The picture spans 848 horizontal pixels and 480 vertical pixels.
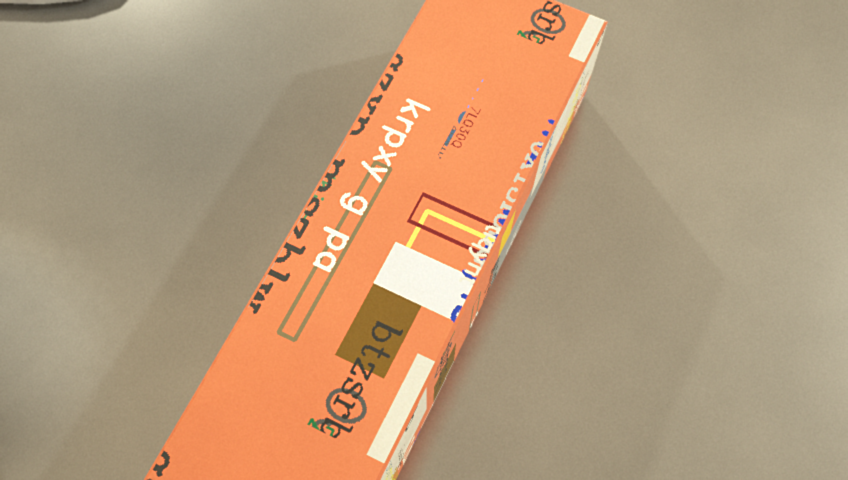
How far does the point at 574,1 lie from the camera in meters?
0.298

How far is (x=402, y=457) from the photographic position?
232 mm

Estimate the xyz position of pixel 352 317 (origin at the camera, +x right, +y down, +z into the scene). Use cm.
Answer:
(-1.7, 1.8, 21.8)

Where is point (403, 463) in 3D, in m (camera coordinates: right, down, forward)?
(-0.005, 0.058, 0.242)

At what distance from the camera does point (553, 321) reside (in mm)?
258

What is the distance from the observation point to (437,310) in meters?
0.219

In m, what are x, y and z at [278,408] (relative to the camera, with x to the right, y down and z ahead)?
(-0.033, 0.038, 0.210)

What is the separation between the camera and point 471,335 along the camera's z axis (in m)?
0.257

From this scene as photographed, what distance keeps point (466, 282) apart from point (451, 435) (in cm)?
4.9

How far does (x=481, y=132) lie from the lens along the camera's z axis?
9.29 inches

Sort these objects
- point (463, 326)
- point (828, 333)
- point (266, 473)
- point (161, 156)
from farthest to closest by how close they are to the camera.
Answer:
point (161, 156) → point (828, 333) → point (463, 326) → point (266, 473)

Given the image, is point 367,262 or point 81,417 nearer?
point 367,262

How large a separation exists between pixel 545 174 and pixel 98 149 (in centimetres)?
13.3

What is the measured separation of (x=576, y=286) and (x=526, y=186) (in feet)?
0.142

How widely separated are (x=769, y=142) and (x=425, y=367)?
0.445 ft

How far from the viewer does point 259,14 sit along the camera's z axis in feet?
0.971

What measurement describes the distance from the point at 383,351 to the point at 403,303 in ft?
0.041

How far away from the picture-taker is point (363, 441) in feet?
0.680

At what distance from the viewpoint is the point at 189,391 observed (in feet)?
0.823

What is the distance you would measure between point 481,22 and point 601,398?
0.348ft

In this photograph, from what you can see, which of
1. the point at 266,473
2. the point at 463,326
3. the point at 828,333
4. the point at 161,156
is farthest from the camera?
the point at 161,156

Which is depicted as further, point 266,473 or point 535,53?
point 535,53

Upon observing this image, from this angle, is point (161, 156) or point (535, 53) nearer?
point (535, 53)
